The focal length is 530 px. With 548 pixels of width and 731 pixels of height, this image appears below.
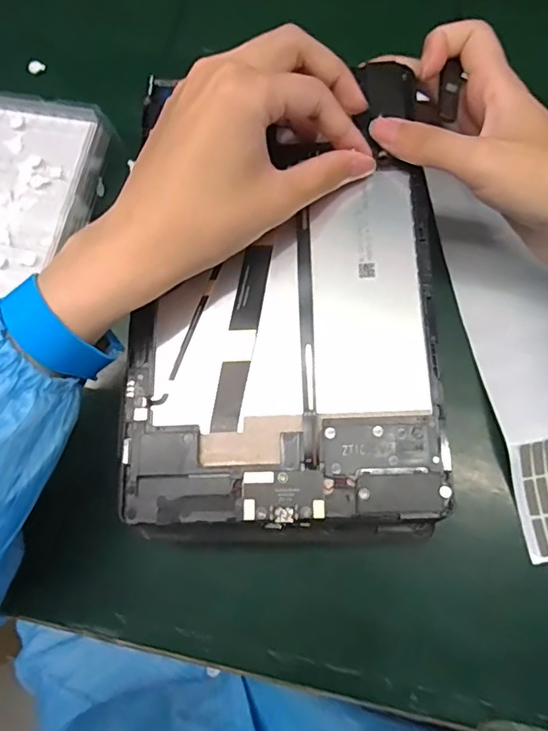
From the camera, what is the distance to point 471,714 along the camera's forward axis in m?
0.274

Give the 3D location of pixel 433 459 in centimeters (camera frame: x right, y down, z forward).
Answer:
(7.2, 4.2, 23.5)

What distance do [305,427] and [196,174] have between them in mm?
121

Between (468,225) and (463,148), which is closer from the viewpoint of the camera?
(463,148)

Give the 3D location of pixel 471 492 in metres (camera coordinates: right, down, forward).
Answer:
(0.114, 0.072, 0.301)

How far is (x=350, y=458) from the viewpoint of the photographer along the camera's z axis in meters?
0.239

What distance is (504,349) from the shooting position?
31.2cm

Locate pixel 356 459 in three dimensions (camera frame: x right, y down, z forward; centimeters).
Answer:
(3.8, 4.2, 23.9)

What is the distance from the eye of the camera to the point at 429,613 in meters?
0.293

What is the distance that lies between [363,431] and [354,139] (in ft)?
0.465

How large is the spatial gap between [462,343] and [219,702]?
0.275 meters

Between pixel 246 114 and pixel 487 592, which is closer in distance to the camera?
pixel 246 114

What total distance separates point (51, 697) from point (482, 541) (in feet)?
1.261

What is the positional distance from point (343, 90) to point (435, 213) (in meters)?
0.111

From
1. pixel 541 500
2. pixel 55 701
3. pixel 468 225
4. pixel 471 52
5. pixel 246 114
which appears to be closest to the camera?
pixel 246 114

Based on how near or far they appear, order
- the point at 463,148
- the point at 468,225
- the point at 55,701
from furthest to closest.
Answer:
the point at 55,701 > the point at 468,225 > the point at 463,148

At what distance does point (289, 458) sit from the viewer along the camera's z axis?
242 millimetres

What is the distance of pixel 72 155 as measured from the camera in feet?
1.120

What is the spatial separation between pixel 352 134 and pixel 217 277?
97 mm

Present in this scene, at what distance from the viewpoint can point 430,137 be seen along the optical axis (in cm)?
24.9

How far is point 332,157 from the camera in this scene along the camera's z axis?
0.252 metres

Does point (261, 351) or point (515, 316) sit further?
point (515, 316)

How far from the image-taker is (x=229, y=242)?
0.239 meters
